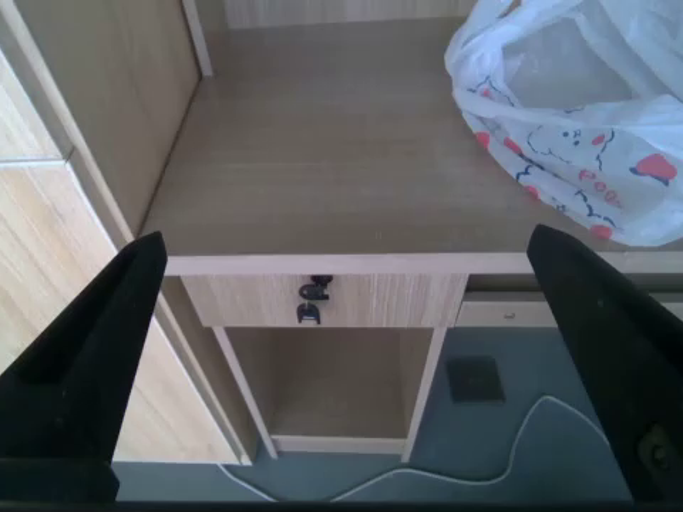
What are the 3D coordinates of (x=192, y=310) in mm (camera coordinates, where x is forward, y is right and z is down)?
(573, -188, 70)

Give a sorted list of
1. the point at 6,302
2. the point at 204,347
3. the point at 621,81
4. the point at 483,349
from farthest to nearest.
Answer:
the point at 483,349
the point at 204,347
the point at 621,81
the point at 6,302

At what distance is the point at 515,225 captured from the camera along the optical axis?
0.45 m

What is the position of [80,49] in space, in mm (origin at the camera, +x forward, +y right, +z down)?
(345, -202, -161)

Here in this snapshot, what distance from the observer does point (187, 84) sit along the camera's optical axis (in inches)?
22.83

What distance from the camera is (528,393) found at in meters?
1.09

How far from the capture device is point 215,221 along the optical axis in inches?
17.91

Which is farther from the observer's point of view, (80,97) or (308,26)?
(308,26)

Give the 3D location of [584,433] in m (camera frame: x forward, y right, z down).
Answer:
(1.043, 0.524, 0.385)

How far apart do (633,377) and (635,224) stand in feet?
1.20

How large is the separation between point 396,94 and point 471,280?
253 mm

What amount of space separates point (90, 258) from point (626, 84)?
60.1cm

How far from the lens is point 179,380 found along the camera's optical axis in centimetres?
62.3

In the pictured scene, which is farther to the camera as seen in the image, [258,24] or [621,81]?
[258,24]

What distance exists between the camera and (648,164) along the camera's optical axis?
39.0 centimetres

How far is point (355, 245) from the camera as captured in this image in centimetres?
43.5

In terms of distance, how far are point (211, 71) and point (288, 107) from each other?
0.14 m

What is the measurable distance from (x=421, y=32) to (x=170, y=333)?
1.801 ft

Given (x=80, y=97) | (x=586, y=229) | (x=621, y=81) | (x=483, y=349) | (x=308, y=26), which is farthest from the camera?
(x=483, y=349)

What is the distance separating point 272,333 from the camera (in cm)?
92.3

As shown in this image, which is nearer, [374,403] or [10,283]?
[10,283]

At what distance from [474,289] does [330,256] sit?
0.18 metres

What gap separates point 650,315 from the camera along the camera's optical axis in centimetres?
9.4
